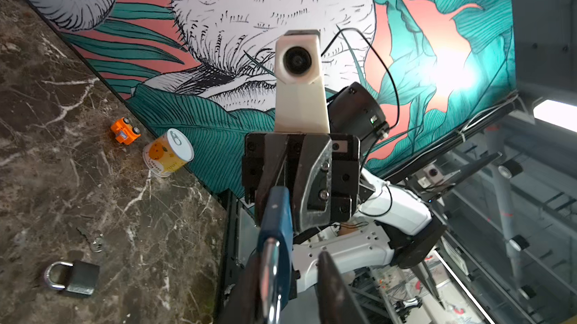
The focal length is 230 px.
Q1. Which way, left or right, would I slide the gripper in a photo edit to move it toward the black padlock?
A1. left

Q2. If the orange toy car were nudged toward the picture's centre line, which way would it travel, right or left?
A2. right

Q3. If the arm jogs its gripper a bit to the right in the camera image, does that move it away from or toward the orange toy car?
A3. away from

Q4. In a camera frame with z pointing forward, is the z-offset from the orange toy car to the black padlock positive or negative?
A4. negative

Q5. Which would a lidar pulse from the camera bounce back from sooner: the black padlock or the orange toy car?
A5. the black padlock

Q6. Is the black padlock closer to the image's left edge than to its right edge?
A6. yes

